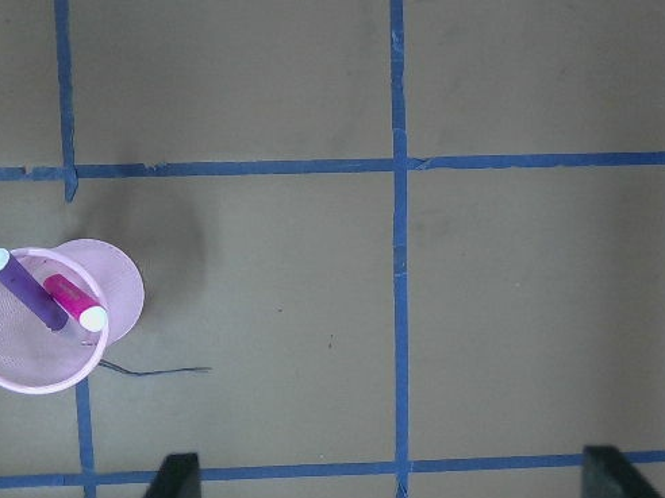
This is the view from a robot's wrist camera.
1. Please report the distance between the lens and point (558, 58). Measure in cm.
I'd estimate 46.9 cm.
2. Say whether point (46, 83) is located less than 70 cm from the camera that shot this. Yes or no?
yes
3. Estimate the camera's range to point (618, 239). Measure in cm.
That's 48.7 cm.
